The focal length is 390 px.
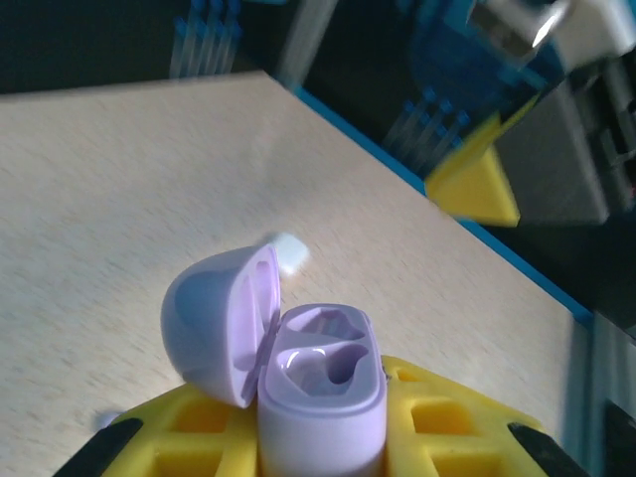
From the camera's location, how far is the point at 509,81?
0.609 m

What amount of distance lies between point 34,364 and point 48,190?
182mm

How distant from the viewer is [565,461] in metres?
0.053

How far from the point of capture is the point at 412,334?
0.440 m

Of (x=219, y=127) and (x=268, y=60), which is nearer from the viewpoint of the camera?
(x=219, y=127)

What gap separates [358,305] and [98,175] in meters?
0.317

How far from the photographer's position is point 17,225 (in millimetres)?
336

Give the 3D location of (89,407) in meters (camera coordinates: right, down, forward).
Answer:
(-0.158, 0.118, 0.265)

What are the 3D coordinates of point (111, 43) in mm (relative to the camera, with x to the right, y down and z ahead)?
(-264, -249, 490)

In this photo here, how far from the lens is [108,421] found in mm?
260

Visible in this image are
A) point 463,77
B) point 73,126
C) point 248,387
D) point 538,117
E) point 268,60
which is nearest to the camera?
point 248,387

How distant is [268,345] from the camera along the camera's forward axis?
0.073m

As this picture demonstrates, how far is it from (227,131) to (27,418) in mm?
430

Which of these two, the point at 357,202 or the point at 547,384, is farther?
the point at 357,202

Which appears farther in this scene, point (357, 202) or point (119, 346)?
point (357, 202)

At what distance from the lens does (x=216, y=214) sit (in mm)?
446

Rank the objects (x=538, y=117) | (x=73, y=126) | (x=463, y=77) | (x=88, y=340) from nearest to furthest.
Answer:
1. (x=538, y=117)
2. (x=88, y=340)
3. (x=73, y=126)
4. (x=463, y=77)

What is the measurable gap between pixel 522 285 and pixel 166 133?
580mm

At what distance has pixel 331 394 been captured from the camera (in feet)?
0.210

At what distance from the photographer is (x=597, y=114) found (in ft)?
0.520

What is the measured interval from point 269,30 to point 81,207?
1.619 feet

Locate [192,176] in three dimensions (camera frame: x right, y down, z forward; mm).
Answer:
(-154, -76, 474)

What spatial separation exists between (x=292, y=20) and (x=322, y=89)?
0.461ft
